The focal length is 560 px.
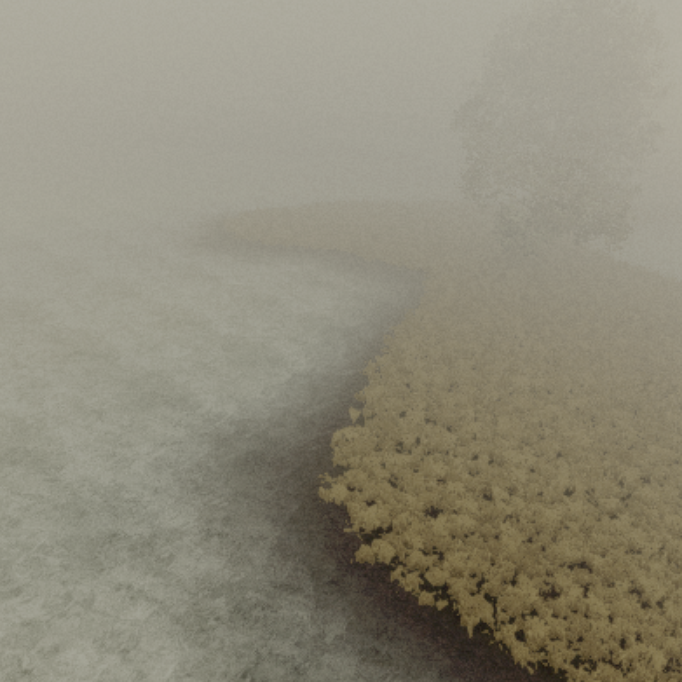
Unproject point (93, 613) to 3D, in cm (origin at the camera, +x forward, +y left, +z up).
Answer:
(1207, 546, -601)

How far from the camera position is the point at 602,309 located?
111 feet

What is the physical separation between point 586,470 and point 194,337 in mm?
16969

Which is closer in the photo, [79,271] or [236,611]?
[236,611]

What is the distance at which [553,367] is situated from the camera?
25.2 m

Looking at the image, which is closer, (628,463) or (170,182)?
(628,463)

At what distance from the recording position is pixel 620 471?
18398 mm

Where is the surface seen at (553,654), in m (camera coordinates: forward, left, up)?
(11.84, -4.56, -6.74)

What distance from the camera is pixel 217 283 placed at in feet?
106

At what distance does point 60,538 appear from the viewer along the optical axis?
547 inches

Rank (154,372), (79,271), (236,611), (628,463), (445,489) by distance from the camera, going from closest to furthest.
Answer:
(236,611) → (445,489) → (628,463) → (154,372) → (79,271)

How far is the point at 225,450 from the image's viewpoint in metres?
17.7

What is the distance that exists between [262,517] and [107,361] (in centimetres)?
1107

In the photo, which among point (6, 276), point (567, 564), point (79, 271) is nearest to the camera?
point (567, 564)

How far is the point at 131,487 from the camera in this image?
15799mm

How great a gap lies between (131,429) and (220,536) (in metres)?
5.89

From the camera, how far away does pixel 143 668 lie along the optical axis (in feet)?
36.2

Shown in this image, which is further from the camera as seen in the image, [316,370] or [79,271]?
[79,271]
